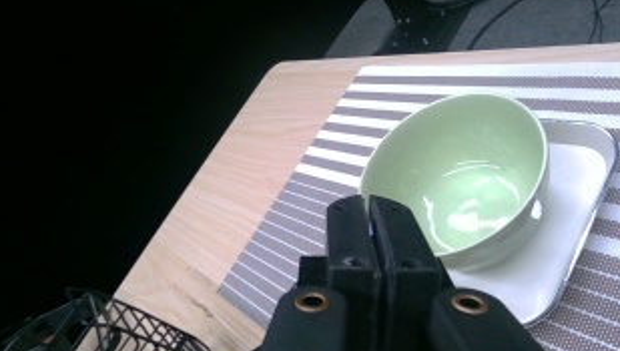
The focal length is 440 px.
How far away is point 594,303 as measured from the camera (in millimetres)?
237

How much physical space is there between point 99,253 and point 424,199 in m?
1.028

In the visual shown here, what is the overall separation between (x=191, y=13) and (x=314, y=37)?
43.5 cm

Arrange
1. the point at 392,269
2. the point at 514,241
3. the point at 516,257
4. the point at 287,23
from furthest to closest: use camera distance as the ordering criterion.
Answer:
the point at 287,23 → the point at 516,257 → the point at 514,241 → the point at 392,269

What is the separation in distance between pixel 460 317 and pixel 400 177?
0.260 meters

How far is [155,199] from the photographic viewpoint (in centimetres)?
118.6

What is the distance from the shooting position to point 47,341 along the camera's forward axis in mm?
449

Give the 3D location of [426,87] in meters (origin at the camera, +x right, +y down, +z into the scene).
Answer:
(0.113, -0.085, 0.426)

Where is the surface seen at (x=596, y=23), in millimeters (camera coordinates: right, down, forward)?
(780, -415, 1182)

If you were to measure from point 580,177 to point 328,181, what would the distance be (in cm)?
22.2

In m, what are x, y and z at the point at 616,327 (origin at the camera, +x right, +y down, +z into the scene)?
(0.165, 0.082, 0.225)

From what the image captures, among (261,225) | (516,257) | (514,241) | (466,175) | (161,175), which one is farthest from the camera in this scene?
(161,175)

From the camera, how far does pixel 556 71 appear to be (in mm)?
344

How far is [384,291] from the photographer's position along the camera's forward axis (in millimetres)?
78

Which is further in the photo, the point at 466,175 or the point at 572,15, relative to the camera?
the point at 572,15

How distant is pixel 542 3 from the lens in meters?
1.345

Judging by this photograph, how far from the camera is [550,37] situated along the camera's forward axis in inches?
49.40

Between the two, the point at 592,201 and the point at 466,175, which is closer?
the point at 592,201

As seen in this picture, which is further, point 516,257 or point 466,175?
point 466,175

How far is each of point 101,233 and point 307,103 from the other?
81.5 centimetres

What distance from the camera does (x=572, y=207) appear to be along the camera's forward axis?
0.272 meters

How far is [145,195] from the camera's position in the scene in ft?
3.839

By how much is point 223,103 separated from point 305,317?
125.6 cm
